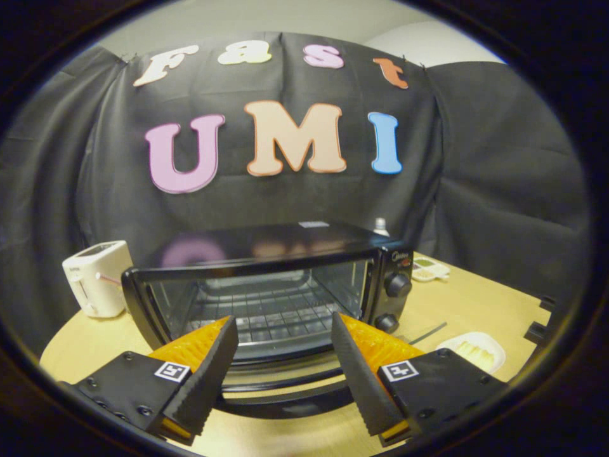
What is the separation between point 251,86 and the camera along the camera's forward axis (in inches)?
22.51

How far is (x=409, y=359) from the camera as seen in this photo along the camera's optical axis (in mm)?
67

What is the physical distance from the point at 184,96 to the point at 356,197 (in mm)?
808

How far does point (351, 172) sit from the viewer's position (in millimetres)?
741

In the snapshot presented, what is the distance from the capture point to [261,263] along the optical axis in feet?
0.558

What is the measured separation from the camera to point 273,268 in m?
0.173

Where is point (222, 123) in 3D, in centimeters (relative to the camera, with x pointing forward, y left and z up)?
(57.9, 26.7, 41.1)

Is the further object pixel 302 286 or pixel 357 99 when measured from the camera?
pixel 357 99

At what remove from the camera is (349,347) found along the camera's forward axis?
9.7 cm

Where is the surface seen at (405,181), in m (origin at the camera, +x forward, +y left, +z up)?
(0.815, -0.444, 0.239)

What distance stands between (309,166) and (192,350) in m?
0.695

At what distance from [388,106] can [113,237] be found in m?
1.299

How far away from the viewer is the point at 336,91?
65.0cm

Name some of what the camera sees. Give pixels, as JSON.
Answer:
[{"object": "wooden table", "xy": [471, 304]}, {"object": "toaster oven", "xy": [269, 298]}]

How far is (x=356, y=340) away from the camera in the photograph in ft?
0.332

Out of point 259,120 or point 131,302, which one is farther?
point 259,120

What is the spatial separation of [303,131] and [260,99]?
212 millimetres

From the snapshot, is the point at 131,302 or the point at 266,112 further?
the point at 266,112
